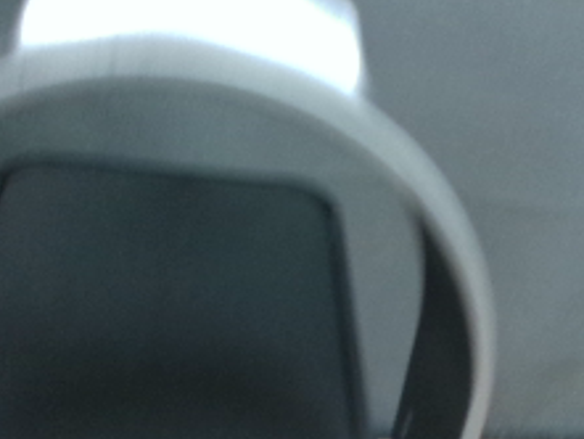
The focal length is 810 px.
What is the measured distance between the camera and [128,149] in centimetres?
43.9

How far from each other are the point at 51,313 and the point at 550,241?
0.379m

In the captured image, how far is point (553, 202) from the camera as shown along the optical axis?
0.513 meters

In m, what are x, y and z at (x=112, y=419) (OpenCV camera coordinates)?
(-0.046, 0.051, 0.216)

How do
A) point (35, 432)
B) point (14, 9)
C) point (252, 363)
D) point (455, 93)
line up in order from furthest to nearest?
point (455, 93) > point (14, 9) > point (252, 363) > point (35, 432)

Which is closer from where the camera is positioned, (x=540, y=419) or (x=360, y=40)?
(x=360, y=40)

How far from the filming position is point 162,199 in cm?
28.0

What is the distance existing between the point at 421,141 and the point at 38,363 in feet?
1.011

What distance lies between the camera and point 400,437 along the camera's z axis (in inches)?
7.26

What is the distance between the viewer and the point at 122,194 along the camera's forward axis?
0.278m

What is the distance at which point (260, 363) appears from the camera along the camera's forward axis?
0.236 meters

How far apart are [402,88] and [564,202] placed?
0.139 meters

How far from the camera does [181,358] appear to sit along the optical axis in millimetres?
233

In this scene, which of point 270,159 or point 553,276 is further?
point 553,276

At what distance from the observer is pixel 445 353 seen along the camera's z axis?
0.516ft

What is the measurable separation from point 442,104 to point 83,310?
28.9 cm

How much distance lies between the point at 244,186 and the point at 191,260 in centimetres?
4.3

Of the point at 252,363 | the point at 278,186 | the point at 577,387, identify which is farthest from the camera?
the point at 577,387

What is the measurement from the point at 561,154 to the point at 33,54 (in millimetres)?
427

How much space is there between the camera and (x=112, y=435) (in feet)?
0.698

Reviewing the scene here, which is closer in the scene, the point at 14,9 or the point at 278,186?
the point at 278,186

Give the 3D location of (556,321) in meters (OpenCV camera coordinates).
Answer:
(0.189, 0.073, 0.573)

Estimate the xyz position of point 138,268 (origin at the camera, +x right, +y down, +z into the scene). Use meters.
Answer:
(-0.047, 0.015, 0.255)
